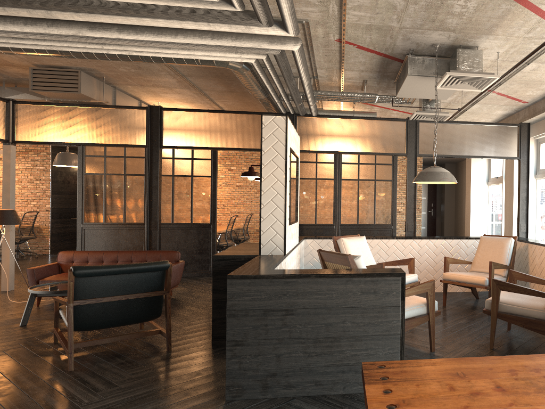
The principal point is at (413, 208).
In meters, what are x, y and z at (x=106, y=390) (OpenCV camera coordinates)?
(-2.10, 1.24, 3.04)

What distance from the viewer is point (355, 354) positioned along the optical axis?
3.03 m

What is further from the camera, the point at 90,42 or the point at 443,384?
the point at 90,42

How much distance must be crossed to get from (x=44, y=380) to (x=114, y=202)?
5.19 m

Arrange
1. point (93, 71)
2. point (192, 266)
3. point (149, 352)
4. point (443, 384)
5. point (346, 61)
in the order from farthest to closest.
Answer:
point (192, 266) → point (93, 71) → point (346, 61) → point (149, 352) → point (443, 384)

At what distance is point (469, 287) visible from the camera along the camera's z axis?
6087 millimetres

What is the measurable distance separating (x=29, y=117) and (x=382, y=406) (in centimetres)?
785

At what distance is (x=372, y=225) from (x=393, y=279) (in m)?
5.25

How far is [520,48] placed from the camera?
16.5 ft

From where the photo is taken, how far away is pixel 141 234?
7641 mm

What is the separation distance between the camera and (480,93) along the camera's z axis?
5776mm

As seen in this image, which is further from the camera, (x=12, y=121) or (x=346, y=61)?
(x=12, y=121)

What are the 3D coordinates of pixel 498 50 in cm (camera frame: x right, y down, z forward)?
(99, -183, 513)

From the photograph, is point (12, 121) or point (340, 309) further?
point (12, 121)

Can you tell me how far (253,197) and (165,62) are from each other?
716 cm

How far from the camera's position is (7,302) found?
564 cm

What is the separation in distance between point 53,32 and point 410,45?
326 centimetres

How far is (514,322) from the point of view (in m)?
3.96

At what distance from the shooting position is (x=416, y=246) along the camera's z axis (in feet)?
21.6

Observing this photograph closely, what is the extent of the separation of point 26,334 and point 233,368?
2914 mm

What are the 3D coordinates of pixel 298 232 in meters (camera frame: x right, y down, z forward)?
(-1.38, 0.28, 5.33)

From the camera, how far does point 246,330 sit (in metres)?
2.91

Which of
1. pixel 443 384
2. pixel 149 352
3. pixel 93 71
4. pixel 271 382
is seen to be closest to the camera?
pixel 443 384
